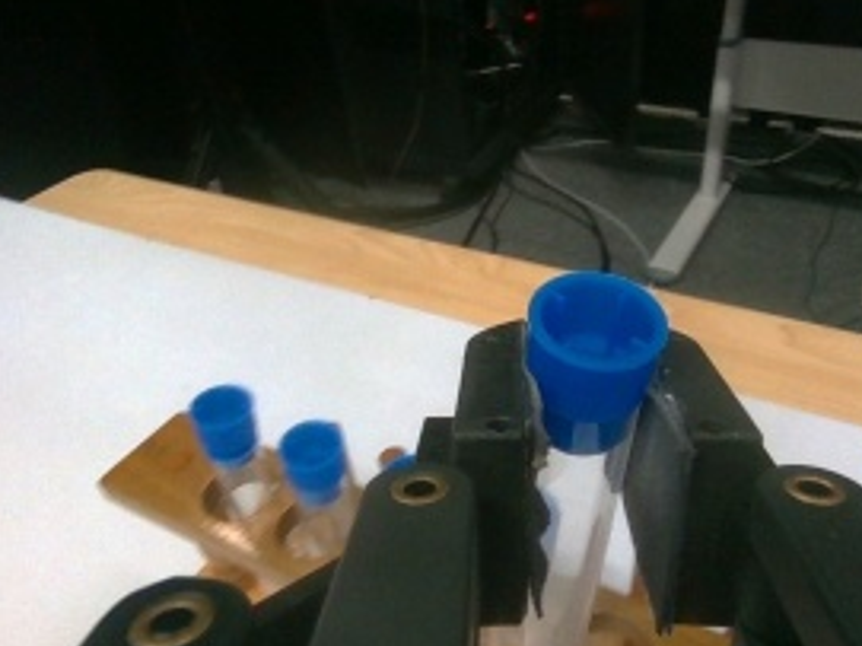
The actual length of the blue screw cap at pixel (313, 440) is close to 2.2 cm.
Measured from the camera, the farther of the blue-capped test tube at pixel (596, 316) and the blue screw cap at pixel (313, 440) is the blue screw cap.
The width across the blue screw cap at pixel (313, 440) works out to 1.5 cm.
